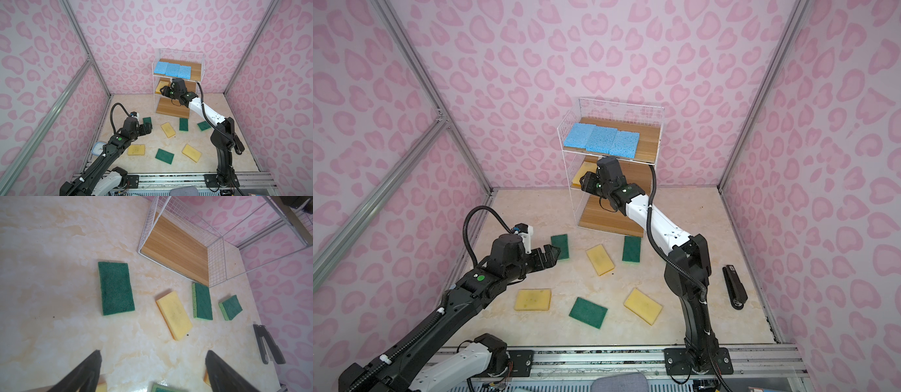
Depth estimate for the green sponge at <116, 288>, please. In cm, please. Just the number. -> 24.9
